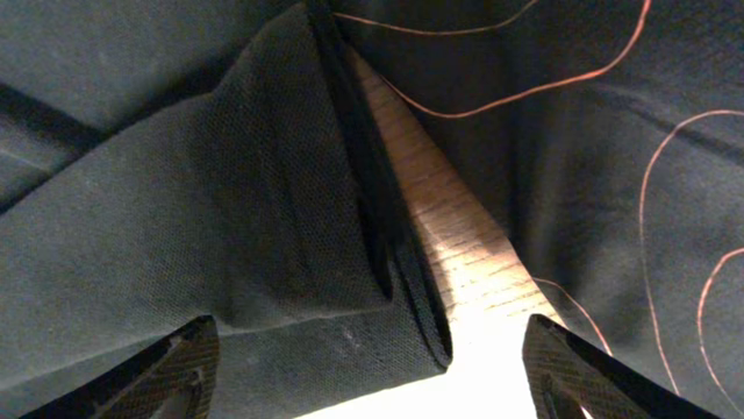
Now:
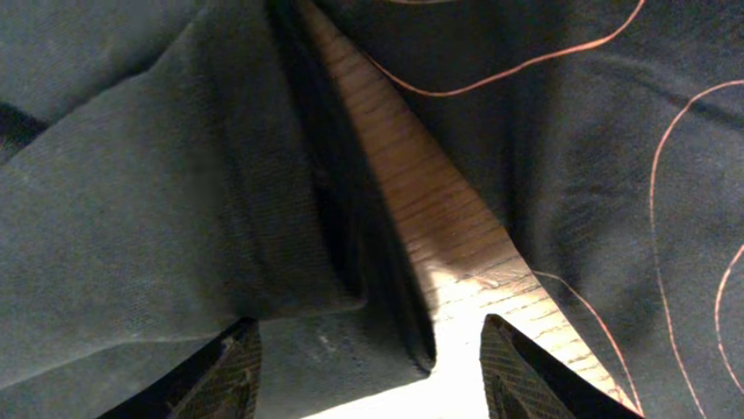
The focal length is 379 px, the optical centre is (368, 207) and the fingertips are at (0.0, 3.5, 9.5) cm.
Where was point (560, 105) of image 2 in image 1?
[560, 128]
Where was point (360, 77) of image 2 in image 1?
[379, 96]
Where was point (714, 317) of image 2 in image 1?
[697, 322]
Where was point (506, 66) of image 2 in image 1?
[511, 92]
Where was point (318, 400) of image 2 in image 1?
[340, 392]
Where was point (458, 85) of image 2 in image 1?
[467, 108]
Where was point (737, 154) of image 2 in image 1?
[718, 175]
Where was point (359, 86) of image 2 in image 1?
[378, 105]
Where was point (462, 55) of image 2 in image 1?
[471, 81]
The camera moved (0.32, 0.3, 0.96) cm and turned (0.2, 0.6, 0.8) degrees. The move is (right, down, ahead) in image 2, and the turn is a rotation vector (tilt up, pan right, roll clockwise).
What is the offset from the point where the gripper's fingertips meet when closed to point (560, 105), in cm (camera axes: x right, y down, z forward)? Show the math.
Same point in image 1: (560, 128)
Lens distortion: small
Corrected for the turn = (560, 128) rotated by (-0.2, -0.6, -0.8) degrees = (554, 127)
Shift in y = 127 - 105 = 22 px
Pixels from centre = 127 - 207 = -80 px
Depth = (focal length * move down - pixels from centre * move ahead) / shift = (379 * 0.3 - (-80) * 0.96) / 22 = (113.7 - (-76.8)) / 22 = 190.5 / 22 = 8.7 cm
Right of the camera = (x - centre x) * depth / focal length = (560 - 368) * 8.7 / 379 = 4.4 cm
Down from the camera = (y - centre y) * depth / focal length = (105 - 207) * 8.7 / 379 = -2.3 cm
Offset = (right, down, depth) - fingertips = (4.4, -2.3, 8.7) - (0.0, 3.5, 9.5) = (4.4, -5.8, -0.8) cm
Between the fingers? no
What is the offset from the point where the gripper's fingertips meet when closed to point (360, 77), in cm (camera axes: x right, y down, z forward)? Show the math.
Same point in image 1: (379, 96)
Lens distortion: small
Corrected for the turn = (379, 96) rotated by (-0.2, -0.6, -0.8) degrees = (373, 97)
Shift in y = 97 - 77 = 20 px
Pixels from centre = 97 - 207 = -110 px
Depth = (focal length * move down - pixels from centre * move ahead) / shift = (379 * 0.3 - (-110) * 0.96) / 20 = (113.7 - (-105.6)) / 20 = 219.3 / 20 = 11.0 cm
Right of the camera = (x - centre x) * depth / focal length = (360 - 368) * 11.0 / 379 = -0.2 cm
Down from the camera = (y - centre y) * depth / focal length = (77 - 207) * 11.0 / 379 = -3.8 cm
Offset = (right, down, depth) - fingertips = (-0.2, -3.8, 11.0) - (0.0, 3.5, 9.5) = (-0.2, -7.3, 1.5) cm
Between the fingers? no
